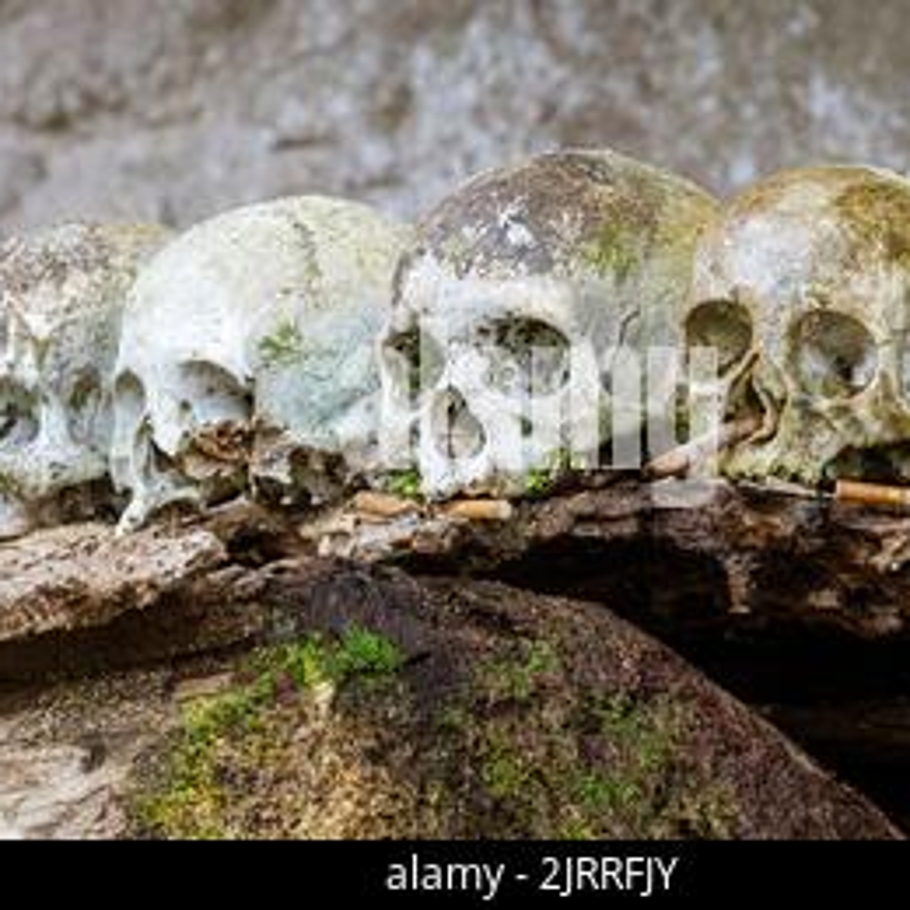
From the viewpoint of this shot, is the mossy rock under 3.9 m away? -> yep
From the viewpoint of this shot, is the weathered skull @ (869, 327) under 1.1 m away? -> nope
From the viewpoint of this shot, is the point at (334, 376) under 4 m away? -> yep
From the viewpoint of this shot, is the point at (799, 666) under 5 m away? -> yep
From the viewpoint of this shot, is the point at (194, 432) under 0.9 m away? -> nope
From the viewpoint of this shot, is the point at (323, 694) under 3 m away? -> yep
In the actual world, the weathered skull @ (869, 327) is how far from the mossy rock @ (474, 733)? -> 0.30 m
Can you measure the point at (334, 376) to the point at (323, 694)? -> 0.29 m
